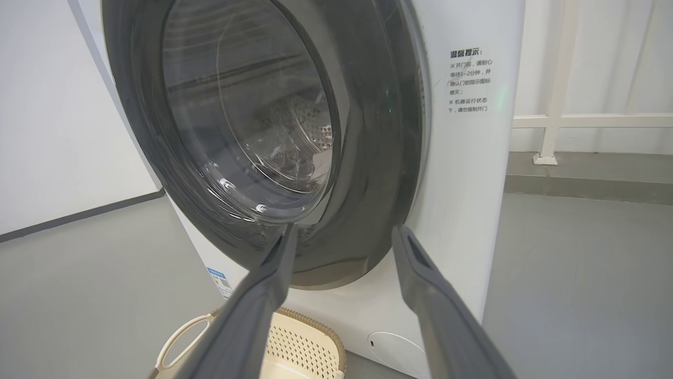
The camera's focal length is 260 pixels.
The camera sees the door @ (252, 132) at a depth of 44.4 cm.
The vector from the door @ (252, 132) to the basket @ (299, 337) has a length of 35.5 cm.
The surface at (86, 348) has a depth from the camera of 57.0 cm.
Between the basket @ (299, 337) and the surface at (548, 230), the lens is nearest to the basket @ (299, 337).
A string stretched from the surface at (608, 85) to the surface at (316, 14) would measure 91.7 cm.
